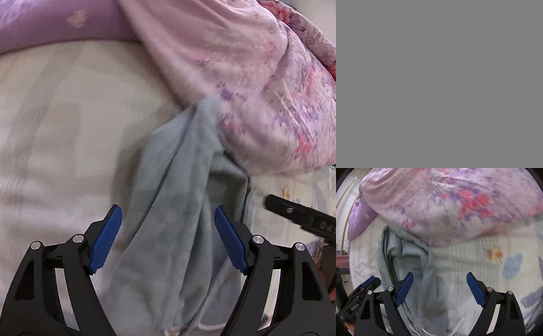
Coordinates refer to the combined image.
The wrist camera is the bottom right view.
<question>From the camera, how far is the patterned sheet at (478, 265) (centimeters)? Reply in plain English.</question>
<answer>The patterned sheet at (478, 265) has a depth from the camera of 14.8 centimeters.</answer>
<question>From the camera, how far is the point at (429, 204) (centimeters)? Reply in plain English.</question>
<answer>The point at (429, 204) has a depth from the camera of 11.9 centimeters.</answer>
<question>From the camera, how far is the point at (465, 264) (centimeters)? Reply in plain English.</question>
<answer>The point at (465, 264) has a depth from the camera of 15.5 centimeters.</answer>
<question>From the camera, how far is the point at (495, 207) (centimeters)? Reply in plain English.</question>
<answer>The point at (495, 207) has a depth from the camera of 7.9 centimeters.</answer>
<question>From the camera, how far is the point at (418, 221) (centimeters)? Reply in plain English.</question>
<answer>The point at (418, 221) has a depth from the camera of 14.3 centimeters.</answer>
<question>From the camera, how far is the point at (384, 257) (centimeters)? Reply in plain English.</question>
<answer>The point at (384, 257) has a depth from the camera of 15.4 centimeters.</answer>
